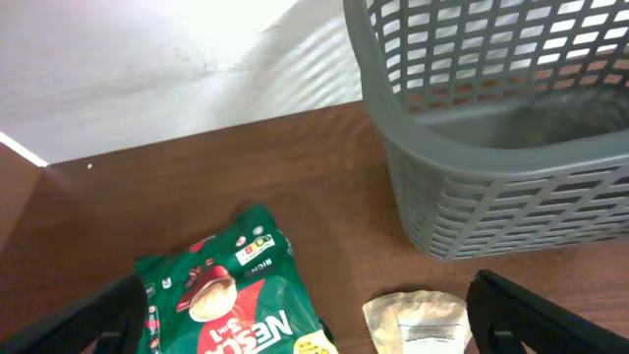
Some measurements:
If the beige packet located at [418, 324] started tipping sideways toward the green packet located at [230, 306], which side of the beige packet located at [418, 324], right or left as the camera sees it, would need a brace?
left
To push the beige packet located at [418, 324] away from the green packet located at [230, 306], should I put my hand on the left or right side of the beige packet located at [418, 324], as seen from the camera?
left
